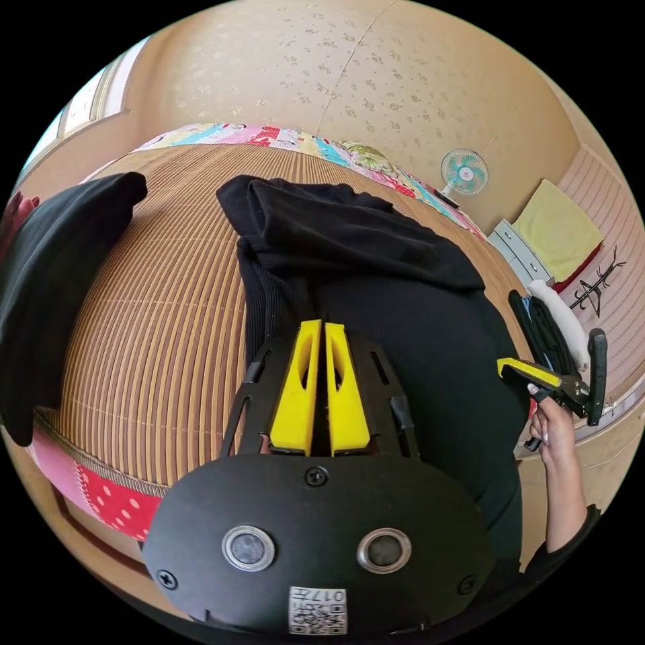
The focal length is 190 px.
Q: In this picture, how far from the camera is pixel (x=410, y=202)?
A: The camera is 75.2 cm from pixel (x=410, y=202).
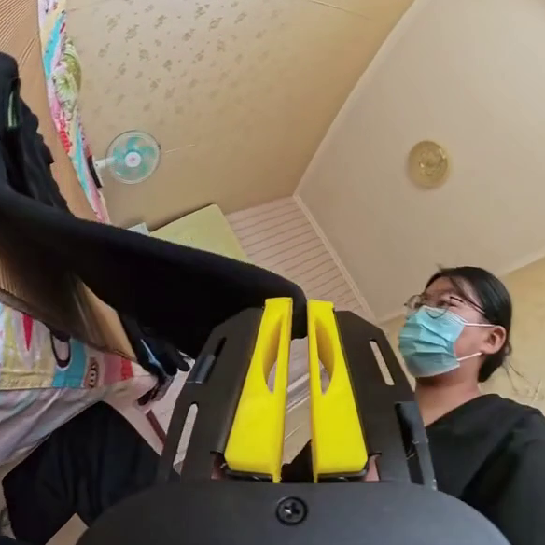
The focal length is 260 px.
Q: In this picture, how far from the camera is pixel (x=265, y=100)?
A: The camera is 255.5 cm from pixel (x=265, y=100).
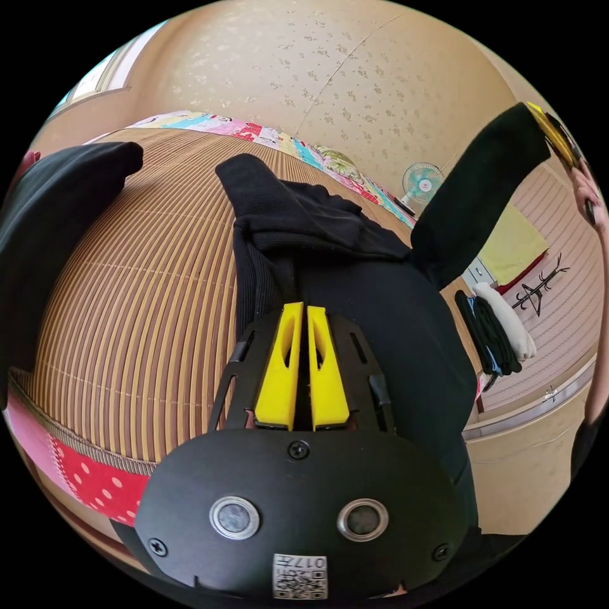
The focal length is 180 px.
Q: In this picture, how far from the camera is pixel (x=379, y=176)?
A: The camera is 158.6 cm from pixel (x=379, y=176).
